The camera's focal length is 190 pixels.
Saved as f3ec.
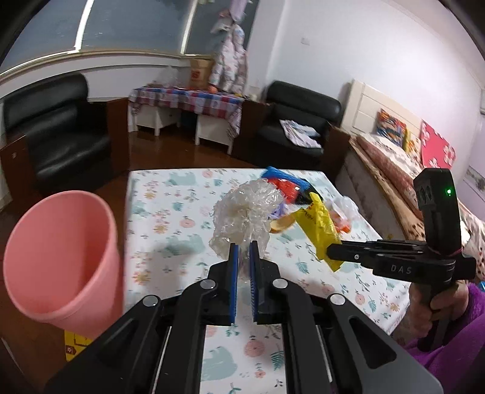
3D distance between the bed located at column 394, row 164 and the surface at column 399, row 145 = 45 inches
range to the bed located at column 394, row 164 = 29 inches
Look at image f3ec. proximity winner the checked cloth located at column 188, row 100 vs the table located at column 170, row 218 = the table
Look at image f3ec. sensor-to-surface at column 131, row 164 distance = 50 inches
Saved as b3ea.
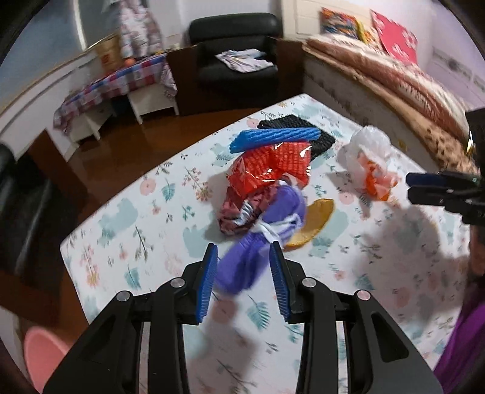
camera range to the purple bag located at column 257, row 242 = 5 inches
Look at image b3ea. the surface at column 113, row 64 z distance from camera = 39 inches
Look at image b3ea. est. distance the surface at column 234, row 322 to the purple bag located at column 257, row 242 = 3 inches
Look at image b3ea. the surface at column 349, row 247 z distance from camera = 6 inches
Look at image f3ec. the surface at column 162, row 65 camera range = 67 inches
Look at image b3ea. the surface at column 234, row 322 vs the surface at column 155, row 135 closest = the surface at column 234, row 322
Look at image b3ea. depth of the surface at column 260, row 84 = 42 inches
